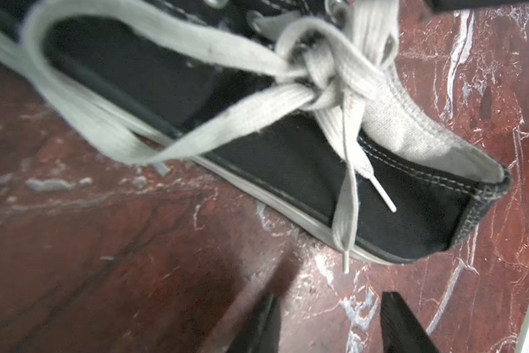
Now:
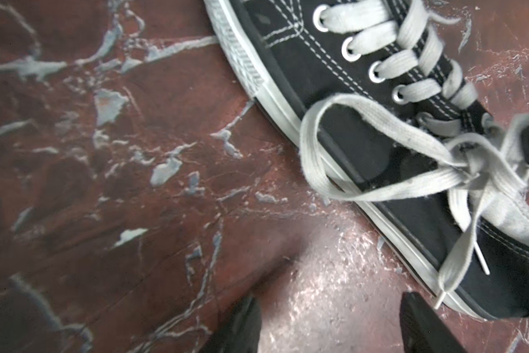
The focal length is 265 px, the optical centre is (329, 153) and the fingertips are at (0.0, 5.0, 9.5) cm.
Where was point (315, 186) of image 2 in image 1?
[109, 151]
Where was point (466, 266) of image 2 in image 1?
[356, 211]
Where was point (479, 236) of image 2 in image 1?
[377, 169]
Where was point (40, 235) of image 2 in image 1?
out of view
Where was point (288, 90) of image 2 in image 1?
out of view
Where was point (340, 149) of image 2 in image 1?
[118, 88]
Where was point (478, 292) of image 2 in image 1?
[384, 237]
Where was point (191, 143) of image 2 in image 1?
out of view
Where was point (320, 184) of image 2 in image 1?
[118, 147]
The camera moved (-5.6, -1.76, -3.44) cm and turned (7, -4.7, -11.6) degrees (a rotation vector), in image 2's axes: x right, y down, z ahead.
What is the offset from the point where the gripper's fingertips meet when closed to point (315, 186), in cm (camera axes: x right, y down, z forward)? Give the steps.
In image 1: (109, 151)
Lens distortion: small
With the camera's turn undone = (109, 151) rotated by (-7, 4.7, 11.6) degrees = (145, 143)
Shift in x = 145 - 315 = -170 px
Pixels from centre = 145 - 329 = -184 px
Depth = (focal length * move right - pixels from centre * move ahead) / shift = (265 * (-5.6) - (-184) * (-3.44)) / (-170) = (-1484 - 632.96) / (-170) = -2116.96 / (-170) = 12.5 cm
Right of the camera ≈ -0.7 cm
Down from the camera ≈ 1.4 cm
From the fingertips = (right, down, depth) - fingertips = (-0.7, 1.4, 12.5) - (0.0, 5.0, 9.5) = (-0.7, -3.6, 3.0) cm
Is that point where the fingertips would close? no
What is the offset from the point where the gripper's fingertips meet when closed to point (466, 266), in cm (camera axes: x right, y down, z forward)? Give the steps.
In image 1: (356, 211)
Lens distortion: small
With the camera's turn undone = (356, 211) rotated by (-7, 4.7, 11.6) degrees = (363, 253)
Shift in x = 363 - 466 = -103 px
Pixels from centre = 363 - 329 = 34 px
Depth = (focal length * move right - pixels from centre * move ahead) / shift = (265 * (-5.6) - 34 * (-3.44)) / (-103) = (-1484 - (-116.96)) / (-103) = -1367.04 / (-103) = 13.3 cm
Right of the camera ≈ 7.0 cm
Down from the camera ≈ 5.3 cm
From the fingertips = (right, down, depth) - fingertips = (7.0, 5.3, 13.3) - (0.0, 5.0, 9.5) = (7.0, 0.3, 3.8) cm
Is that point where the fingertips would close? no
